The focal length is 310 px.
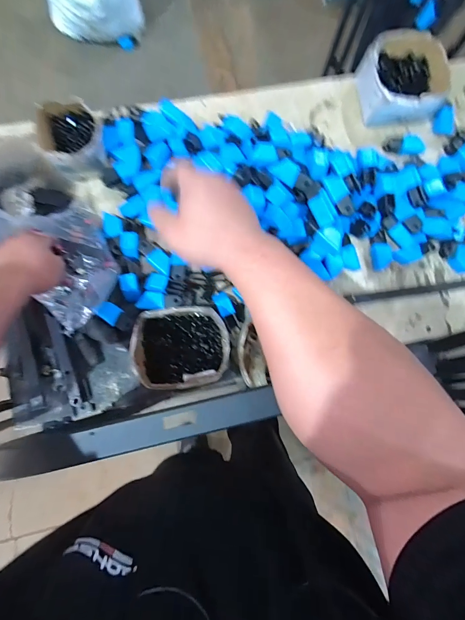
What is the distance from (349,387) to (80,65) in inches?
82.74

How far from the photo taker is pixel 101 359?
1.933 feet

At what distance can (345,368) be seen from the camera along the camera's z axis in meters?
0.22

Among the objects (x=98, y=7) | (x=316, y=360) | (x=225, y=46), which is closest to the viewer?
(x=316, y=360)

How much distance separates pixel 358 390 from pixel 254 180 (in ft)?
1.50

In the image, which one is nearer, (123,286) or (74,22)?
(123,286)

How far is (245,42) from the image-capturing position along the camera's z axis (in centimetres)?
166.8

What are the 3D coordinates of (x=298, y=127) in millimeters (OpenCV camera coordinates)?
(147, -408, 683)

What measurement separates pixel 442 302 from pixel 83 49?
6.586 feet

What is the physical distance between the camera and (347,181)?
1.904 ft

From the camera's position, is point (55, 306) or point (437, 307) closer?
point (55, 306)

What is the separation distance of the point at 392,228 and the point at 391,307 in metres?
0.16

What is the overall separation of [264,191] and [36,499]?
1.57 metres

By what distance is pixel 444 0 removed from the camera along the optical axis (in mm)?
635

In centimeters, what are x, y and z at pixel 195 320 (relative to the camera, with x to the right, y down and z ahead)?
(-7.1, 2.1, 57.8)

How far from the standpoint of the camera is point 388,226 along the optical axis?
0.62 metres

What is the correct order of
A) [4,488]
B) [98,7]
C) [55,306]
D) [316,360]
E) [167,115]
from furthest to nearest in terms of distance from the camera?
[98,7] → [4,488] → [167,115] → [55,306] → [316,360]

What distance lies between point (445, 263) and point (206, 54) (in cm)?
183.7

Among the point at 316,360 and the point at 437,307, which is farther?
the point at 437,307

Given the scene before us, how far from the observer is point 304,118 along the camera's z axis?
0.68 meters

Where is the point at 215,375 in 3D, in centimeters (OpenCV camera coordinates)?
(-2.9, 11.3, 52.8)

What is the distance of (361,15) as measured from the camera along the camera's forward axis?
0.97 m

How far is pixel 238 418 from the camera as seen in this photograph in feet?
0.94
